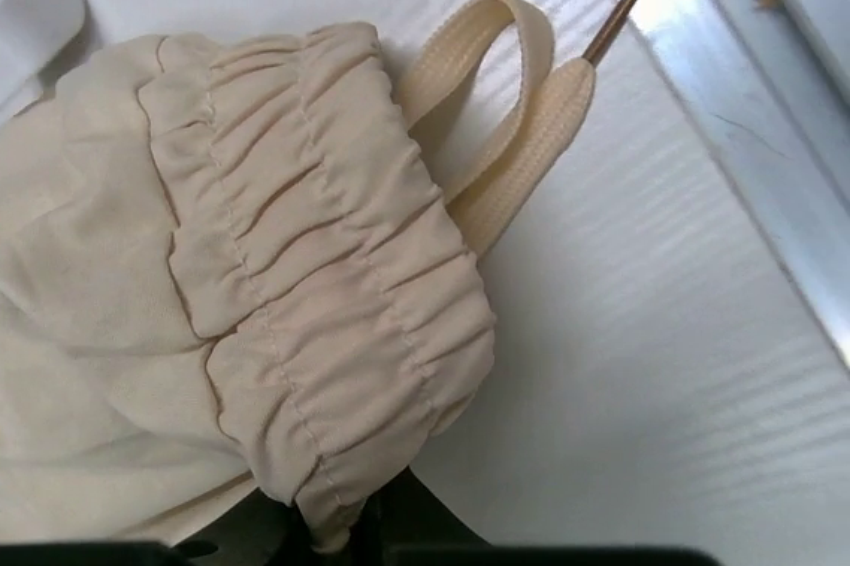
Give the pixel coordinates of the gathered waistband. (312, 280)
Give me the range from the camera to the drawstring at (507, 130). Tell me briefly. 122 mm, roughly.
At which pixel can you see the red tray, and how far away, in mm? I can't spot any red tray.
